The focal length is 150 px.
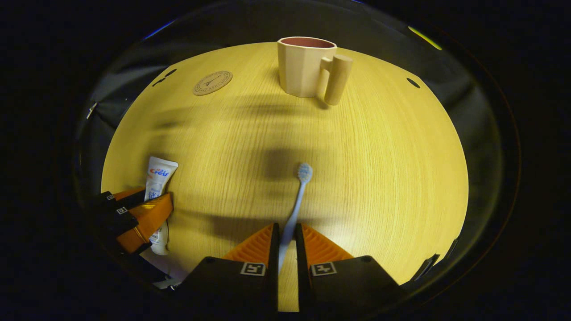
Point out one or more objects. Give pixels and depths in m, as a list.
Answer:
- cup (307, 67): 0.136 m
- toothbrush (295, 205): 0.147 m

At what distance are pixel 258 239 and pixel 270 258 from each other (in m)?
0.029

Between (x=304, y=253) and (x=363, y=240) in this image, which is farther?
(x=363, y=240)

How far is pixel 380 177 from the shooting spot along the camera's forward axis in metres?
0.153

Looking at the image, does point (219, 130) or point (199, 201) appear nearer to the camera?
point (199, 201)

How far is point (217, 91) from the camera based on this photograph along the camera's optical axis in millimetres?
212

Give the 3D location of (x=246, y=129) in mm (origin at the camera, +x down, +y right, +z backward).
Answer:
(-53, -54, -181)

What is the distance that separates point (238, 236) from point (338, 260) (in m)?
0.114

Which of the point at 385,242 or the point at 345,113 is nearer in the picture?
the point at 385,242

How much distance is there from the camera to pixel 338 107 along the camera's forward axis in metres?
0.189

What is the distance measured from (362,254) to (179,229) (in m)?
0.244

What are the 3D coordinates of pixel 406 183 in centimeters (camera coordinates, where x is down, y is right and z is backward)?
(3.0, 17.0, -14.8)

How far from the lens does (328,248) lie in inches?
3.52

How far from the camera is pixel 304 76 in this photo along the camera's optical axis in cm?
15.2

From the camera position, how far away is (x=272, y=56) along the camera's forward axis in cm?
24.9

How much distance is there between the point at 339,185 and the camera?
0.502 ft

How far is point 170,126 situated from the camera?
0.193 metres

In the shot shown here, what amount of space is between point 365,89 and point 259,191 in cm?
26.9
